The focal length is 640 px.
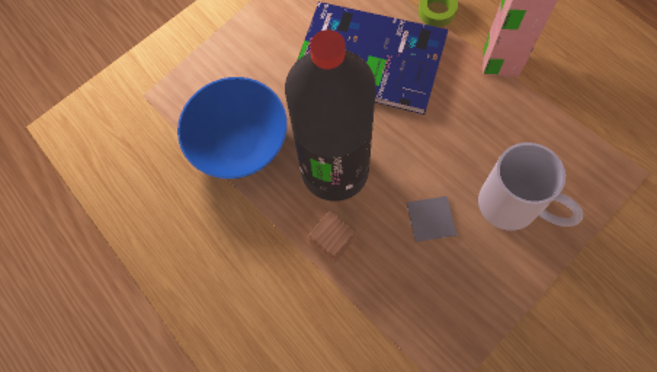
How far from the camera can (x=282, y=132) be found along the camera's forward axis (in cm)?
81.5

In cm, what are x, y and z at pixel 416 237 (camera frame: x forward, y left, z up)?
(80.3, -10.5, -6.1)

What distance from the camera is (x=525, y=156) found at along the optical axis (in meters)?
0.756

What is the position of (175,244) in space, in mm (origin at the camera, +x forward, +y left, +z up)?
(813, 197, -76)

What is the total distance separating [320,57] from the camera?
1.772 ft

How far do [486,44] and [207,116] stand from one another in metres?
0.385

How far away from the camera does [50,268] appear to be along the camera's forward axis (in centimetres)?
162.1

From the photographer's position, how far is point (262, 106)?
0.849m

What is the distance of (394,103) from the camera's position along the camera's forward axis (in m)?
0.857

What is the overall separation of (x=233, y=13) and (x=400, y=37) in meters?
0.247

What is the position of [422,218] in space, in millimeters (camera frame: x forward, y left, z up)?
(811, -114, -39)

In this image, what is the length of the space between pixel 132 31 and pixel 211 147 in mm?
1162

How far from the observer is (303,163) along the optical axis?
743 millimetres

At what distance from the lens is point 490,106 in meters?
0.860

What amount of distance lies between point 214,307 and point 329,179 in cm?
21.4

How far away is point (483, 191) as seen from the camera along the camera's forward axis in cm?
79.0

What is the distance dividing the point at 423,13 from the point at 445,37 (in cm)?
4.6
